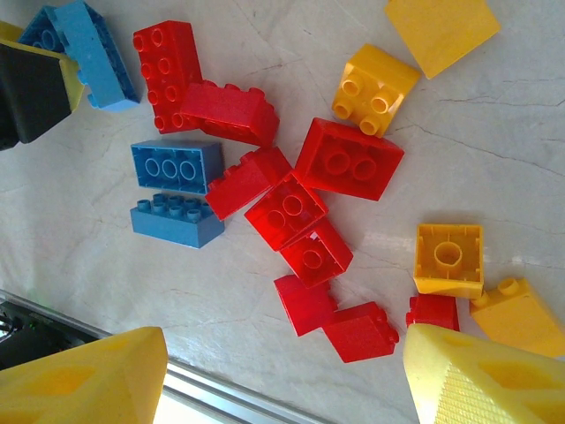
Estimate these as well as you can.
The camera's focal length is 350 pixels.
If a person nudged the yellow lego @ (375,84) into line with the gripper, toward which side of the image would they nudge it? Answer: left
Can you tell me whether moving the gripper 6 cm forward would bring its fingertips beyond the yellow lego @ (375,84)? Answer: no
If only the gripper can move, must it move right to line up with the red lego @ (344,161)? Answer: yes
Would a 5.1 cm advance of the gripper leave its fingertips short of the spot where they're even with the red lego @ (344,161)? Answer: yes
